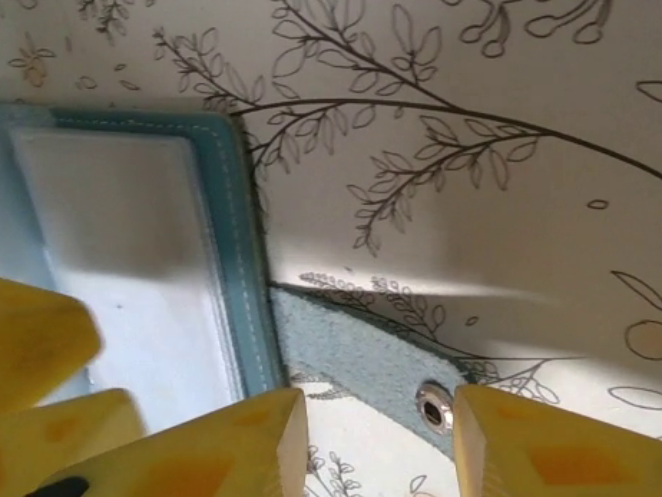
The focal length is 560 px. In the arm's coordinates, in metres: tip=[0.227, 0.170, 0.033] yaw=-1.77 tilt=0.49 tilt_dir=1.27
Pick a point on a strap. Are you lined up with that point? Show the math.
Strap: at (430, 403)
Where the gripper would land: (435, 333)
Gap right in the image: about 0.000 m
Gap up in the image: about -0.018 m
Image right, in the arm's axes = (cos(yaw), sin(yaw)) = (cos(-1.77), sin(-1.77)) = (-0.198, -0.980)
Image up, in the arm's axes = (-sin(yaw), cos(yaw)) = (0.980, -0.198)
Move = gap right * image right + gap up * image up = 0.000 * (-0.198, -0.980) + (-0.018) * (0.980, -0.198) = (-0.018, 0.004) m
Target = tip + move = (0.227, 0.170) + (-0.018, 0.004) = (0.209, 0.174) m
Distance to move = sqrt((-0.018)^2 + 0.004^2) = 0.018 m
Lined up (within 0.02 m)? 0.018 < 0.02, so yes
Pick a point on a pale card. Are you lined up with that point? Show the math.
Pale card: at (113, 242)
Where the gripper would land: (435, 333)
Gap right in the image: about -0.080 m
Gap up in the image: about 0.007 m
Image right, in the arm's axes = (cos(yaw), sin(yaw)) = (cos(-1.77), sin(-1.77)) = (-0.198, -0.980)
Image up, in the arm's axes = (-sin(yaw), cos(yaw)) = (0.980, -0.198)
Move = gap right * image right + gap up * image up = -0.080 * (-0.198, -0.980) + 0.007 * (0.980, -0.198) = (0.023, 0.077) m
Target = tip + move = (0.227, 0.170) + (0.023, 0.077) = (0.250, 0.247) m
Distance to move = sqrt(0.023^2 + 0.077^2) = 0.080 m
Lined up (within 0.02 m)? 0.080 >= 0.02, so no
